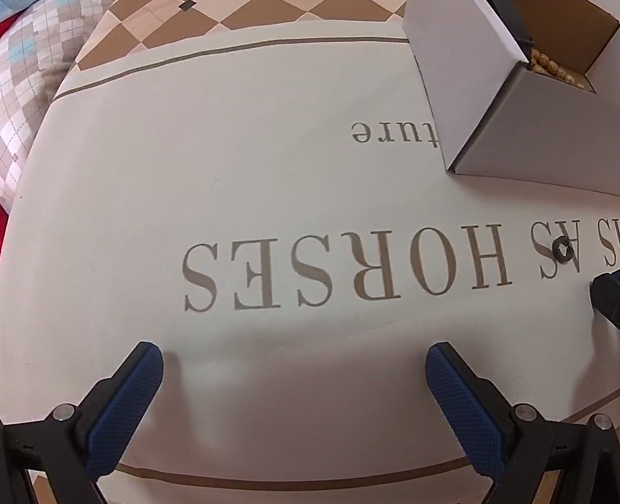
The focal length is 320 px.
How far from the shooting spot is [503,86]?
80 millimetres

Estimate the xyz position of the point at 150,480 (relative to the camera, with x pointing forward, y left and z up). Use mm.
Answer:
(101, 68, -101)

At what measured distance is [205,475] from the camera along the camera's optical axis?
10.3cm

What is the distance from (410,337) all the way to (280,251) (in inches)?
2.45

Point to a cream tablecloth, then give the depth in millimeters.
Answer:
(237,168), 139 millimeters

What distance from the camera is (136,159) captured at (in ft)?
0.47

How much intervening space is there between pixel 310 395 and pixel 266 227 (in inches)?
2.73

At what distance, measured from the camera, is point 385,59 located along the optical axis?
0.16 meters

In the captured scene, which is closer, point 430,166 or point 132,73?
point 430,166

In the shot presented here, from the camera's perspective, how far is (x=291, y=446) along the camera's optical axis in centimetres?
10.8

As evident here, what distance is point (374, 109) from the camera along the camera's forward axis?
5.81 inches

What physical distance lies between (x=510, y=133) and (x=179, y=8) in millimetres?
245

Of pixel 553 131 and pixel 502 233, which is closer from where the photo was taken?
pixel 553 131

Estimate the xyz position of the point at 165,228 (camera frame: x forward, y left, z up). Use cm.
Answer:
(13.2, 6.4, 1.1)

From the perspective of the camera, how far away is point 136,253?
0.13 meters

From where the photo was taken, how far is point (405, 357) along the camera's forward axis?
11.7 centimetres

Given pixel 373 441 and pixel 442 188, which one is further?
pixel 442 188

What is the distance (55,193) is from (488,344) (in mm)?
235
